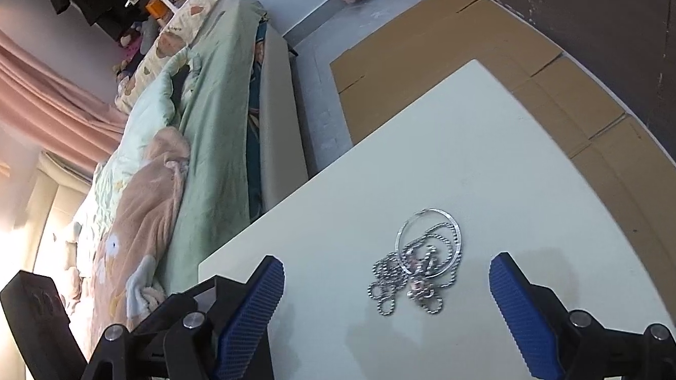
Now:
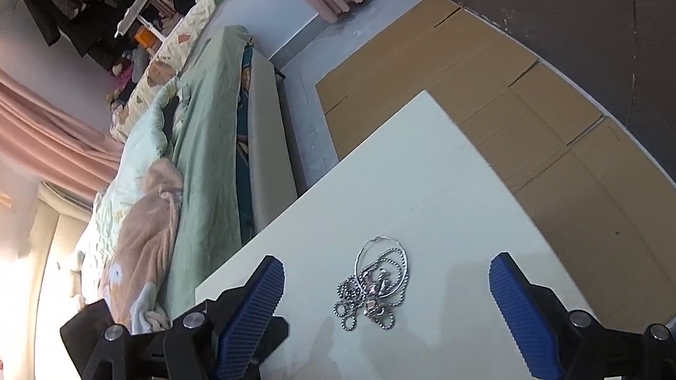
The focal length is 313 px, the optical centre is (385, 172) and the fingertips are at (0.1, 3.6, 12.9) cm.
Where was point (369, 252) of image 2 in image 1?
[413, 226]
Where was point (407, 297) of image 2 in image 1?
[459, 278]
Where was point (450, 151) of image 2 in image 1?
[506, 122]
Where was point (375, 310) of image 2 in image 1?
[422, 292]
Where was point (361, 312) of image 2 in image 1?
[403, 294]
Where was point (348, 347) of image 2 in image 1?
[379, 336]
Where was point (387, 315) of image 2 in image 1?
[435, 298]
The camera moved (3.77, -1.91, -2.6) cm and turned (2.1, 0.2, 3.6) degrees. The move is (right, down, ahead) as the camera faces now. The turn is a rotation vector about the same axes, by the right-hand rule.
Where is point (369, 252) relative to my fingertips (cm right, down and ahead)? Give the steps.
Same point in image 1: (413, 226)
Lens distortion: small
Without the rotation = (413, 226) rotated by (-2.1, -0.2, -3.6) degrees = (416, 236)
Shift in x = 416 - 369 = 47 px
Pixels from centre = 416 - 385 = 31 px
Depth = (focal length · move right - pixels from centre · move ahead) / shift = (313 · 3.77 - 31 · (-2.6)) / 47 = (1180.01 - (-80.6)) / 47 = 1260.61 / 47 = 26.8 cm
Right of the camera ≈ -1.4 cm
Down from the camera ≈ 7.0 cm
From the fingertips = (right, down, depth) - fingertips = (-1.4, 7.0, 26.8) - (0.1, 3.6, 12.9) = (-1.5, 3.4, 13.9) cm
Between the fingers? no
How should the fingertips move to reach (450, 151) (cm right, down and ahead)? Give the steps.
Same point in image 1: (506, 122)
Lens distortion: too large to triangulate
Estimated depth ≈ 25.6 cm
Right of the camera ≈ 5.5 cm
Down from the camera ≈ -1.8 cm
From the fingertips = (right, down, depth) - fingertips = (5.5, -1.8, 25.6) - (0.1, 3.6, 12.9) = (5.4, -5.4, 12.7) cm
Between the fingers? no
